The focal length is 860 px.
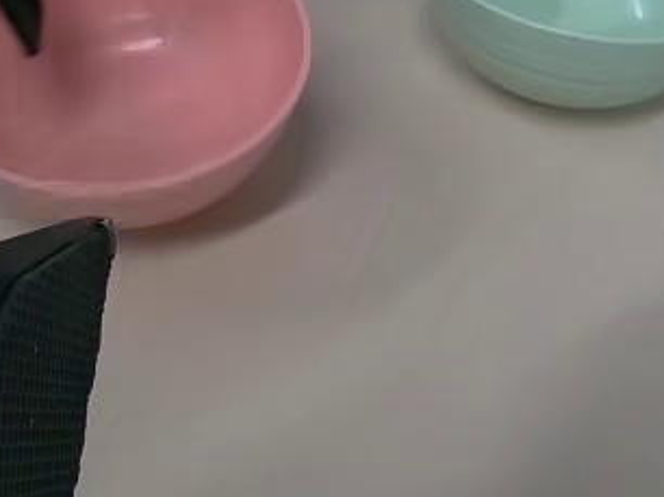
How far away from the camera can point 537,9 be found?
1.199ft

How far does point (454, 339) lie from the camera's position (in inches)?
10.03

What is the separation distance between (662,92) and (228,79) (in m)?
0.164

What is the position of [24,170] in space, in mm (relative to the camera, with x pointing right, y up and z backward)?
(-102, 26, -281)

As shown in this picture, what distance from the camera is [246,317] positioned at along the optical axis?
254 mm

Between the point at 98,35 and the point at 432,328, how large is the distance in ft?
0.541

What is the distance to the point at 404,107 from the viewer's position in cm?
32.7

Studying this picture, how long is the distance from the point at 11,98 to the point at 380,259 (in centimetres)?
13.8

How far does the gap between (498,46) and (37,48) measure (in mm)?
161

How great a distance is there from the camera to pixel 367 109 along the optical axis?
32.4 cm

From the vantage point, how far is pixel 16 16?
26.5 centimetres

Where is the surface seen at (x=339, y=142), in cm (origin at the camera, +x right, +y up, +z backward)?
(0.3, 3.9, -30.9)

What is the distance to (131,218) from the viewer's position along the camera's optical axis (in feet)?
0.840

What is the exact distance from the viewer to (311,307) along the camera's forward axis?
0.260 metres

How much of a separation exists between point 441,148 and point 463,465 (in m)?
0.127

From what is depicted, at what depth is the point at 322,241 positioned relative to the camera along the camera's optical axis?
27.7 cm

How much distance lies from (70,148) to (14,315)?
0.761 feet

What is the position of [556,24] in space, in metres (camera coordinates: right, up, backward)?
(0.097, 0.096, -0.361)
